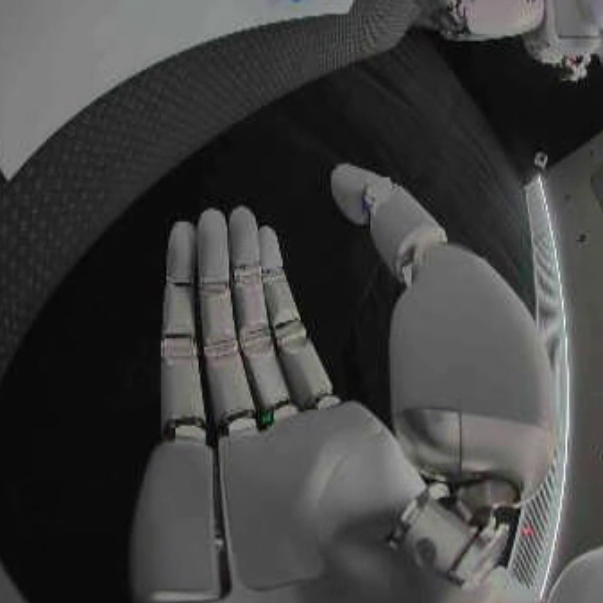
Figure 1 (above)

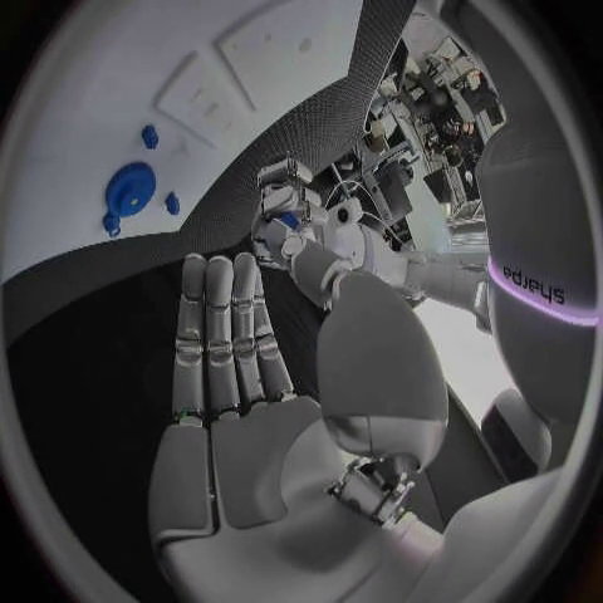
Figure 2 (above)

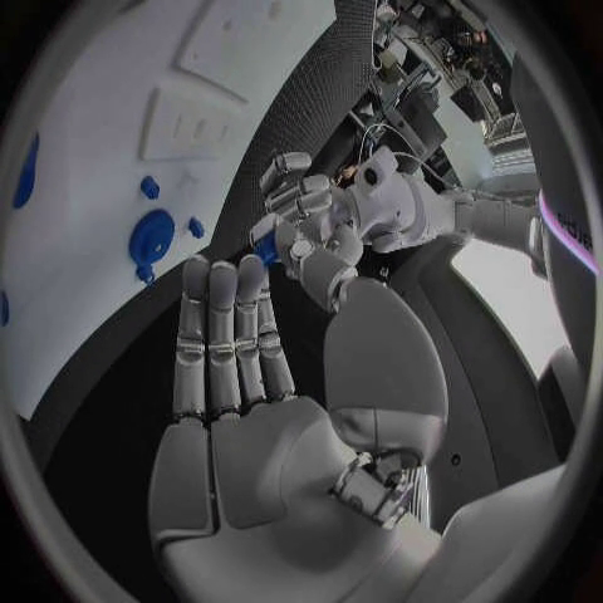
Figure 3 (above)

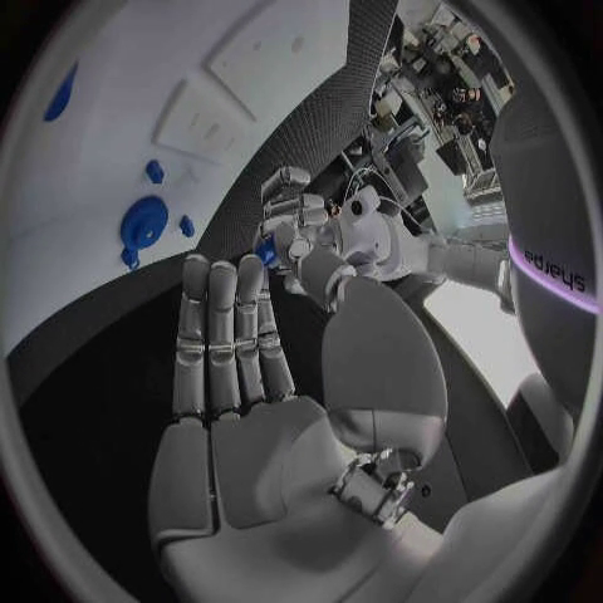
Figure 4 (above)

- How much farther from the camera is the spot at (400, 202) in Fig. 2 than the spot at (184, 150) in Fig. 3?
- 37.8 inches
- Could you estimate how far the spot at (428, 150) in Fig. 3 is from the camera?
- about 28.9 inches
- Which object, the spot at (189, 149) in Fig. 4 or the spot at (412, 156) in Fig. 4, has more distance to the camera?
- the spot at (412, 156) in Fig. 4
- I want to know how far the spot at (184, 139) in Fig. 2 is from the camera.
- about 5.2 inches
